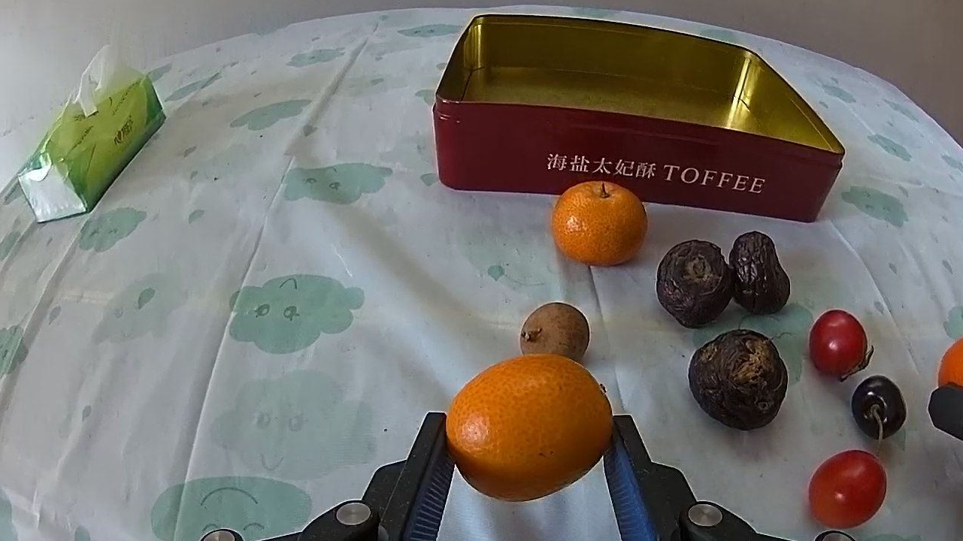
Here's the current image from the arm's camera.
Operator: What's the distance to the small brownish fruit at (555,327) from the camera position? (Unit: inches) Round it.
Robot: 6 in
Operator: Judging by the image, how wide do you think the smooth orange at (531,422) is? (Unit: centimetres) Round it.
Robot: 4 cm
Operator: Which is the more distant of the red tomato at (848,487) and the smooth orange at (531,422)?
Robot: the red tomato
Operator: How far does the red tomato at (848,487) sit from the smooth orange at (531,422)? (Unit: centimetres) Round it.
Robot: 12 cm
